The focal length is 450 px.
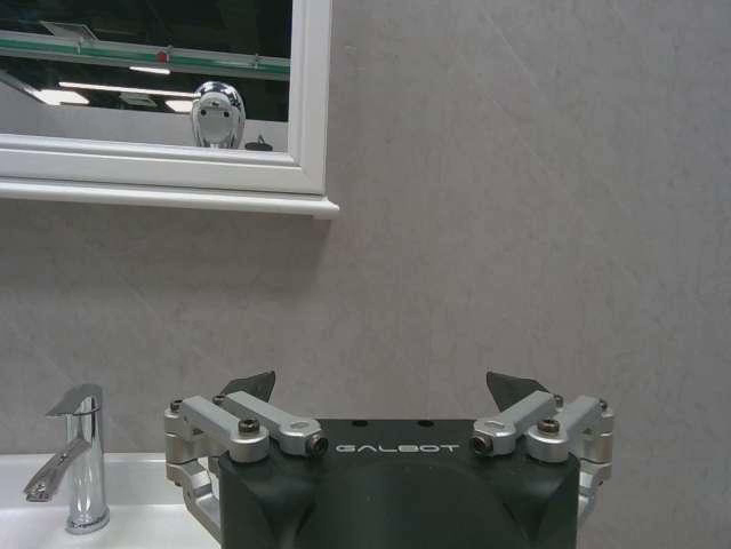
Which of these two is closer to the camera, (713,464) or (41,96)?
(41,96)

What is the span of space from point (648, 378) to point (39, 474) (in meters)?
0.89

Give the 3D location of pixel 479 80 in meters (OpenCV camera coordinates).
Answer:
(0.180, -0.291, 0.657)

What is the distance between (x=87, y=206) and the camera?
0.62m

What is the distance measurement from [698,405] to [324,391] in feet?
2.11

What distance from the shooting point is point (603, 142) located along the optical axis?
685 millimetres

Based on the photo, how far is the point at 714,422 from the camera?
2.499ft

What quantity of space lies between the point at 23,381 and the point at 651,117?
3.367 feet

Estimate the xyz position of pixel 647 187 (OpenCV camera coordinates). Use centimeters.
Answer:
(46.0, -14.2, 69.9)

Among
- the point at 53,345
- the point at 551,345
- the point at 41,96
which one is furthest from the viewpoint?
the point at 551,345

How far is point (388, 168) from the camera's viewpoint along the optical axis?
658 mm

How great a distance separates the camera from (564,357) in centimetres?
72.0

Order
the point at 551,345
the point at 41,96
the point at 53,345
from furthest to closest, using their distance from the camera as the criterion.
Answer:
the point at 551,345
the point at 53,345
the point at 41,96

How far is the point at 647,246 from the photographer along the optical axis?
711mm

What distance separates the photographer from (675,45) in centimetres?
67.9

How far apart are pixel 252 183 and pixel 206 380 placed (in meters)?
0.31

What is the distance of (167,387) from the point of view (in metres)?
0.66

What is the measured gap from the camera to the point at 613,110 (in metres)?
0.68

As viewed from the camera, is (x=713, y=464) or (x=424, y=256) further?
(x=713, y=464)

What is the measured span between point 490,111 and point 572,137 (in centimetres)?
13.8

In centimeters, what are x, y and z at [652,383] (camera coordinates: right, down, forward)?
(49.8, 18.2, 74.1)

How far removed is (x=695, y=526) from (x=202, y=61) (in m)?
1.10

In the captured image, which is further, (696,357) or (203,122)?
(696,357)
